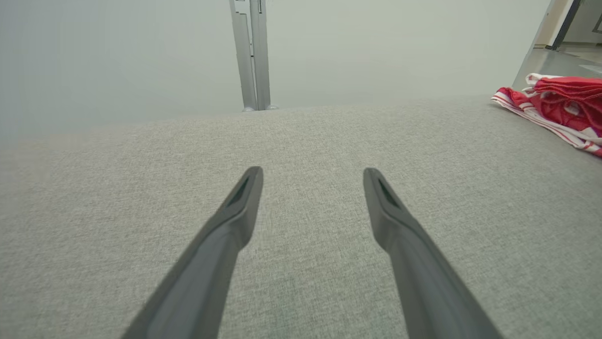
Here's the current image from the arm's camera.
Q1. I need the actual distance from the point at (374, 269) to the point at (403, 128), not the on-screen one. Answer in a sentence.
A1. The segment joining the point at (374, 269) and the point at (403, 128) has a length of 0.211 m.

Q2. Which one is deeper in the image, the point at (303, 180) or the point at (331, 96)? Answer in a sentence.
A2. Of the point at (331, 96) and the point at (303, 180), the one farther from the camera is the point at (331, 96).

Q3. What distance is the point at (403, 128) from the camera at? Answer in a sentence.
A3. The camera is separated from the point at (403, 128) by 0.311 m.

